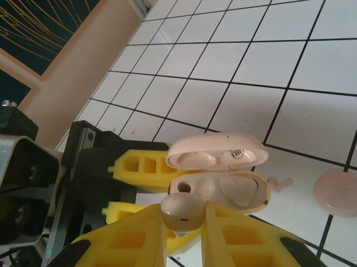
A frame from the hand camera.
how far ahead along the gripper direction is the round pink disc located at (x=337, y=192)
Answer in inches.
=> 4.5 inches
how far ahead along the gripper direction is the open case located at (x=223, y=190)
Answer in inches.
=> 0.8 inches
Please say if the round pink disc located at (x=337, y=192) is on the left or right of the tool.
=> Right
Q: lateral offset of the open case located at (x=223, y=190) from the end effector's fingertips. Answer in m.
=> Right 0.021 meters
